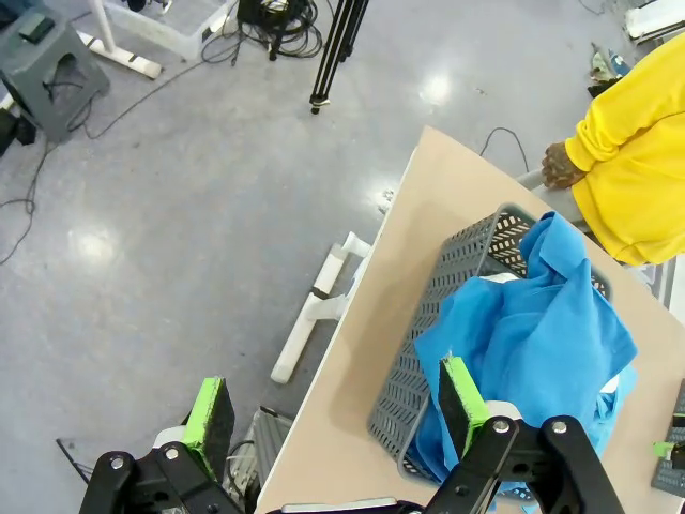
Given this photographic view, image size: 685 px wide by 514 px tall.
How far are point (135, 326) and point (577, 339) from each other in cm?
127.8

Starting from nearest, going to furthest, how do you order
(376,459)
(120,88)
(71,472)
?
(376,459)
(71,472)
(120,88)

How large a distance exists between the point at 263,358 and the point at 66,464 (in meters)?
0.89

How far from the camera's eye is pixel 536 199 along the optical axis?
0.56 metres

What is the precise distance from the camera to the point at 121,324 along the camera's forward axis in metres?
1.16

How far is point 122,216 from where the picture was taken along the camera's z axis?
47.47 inches

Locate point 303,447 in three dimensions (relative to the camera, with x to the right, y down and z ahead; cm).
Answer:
(-4.6, 22.2, 42.1)

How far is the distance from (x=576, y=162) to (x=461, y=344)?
627 millimetres

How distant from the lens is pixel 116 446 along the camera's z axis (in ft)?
3.55

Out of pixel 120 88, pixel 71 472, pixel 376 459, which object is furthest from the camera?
pixel 120 88

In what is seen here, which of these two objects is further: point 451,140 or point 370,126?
point 370,126

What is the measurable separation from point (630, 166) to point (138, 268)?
141.7 centimetres

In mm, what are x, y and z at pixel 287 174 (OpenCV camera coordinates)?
(-200, -311, 1374)

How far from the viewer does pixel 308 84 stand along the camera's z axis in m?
1.45

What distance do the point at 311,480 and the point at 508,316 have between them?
304 millimetres

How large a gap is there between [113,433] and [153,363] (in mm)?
311

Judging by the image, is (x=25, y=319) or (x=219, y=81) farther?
(x=219, y=81)

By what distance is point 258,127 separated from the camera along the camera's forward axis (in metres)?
1.37

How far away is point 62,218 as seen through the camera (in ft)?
3.75

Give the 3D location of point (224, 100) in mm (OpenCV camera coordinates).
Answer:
(-454, -613, 1356)

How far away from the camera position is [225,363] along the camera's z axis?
4.034 feet

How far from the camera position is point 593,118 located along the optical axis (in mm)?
634

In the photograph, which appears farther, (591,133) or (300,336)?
(300,336)
